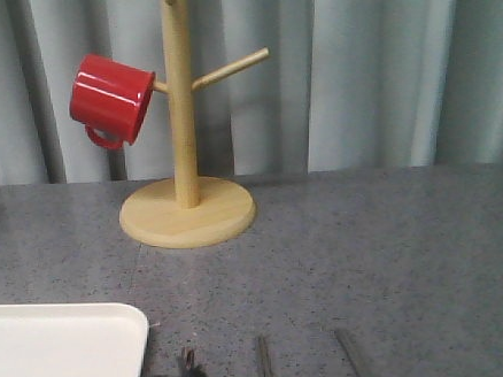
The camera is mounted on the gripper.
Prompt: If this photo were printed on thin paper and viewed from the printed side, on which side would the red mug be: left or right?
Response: left

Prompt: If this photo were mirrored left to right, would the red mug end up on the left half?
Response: no

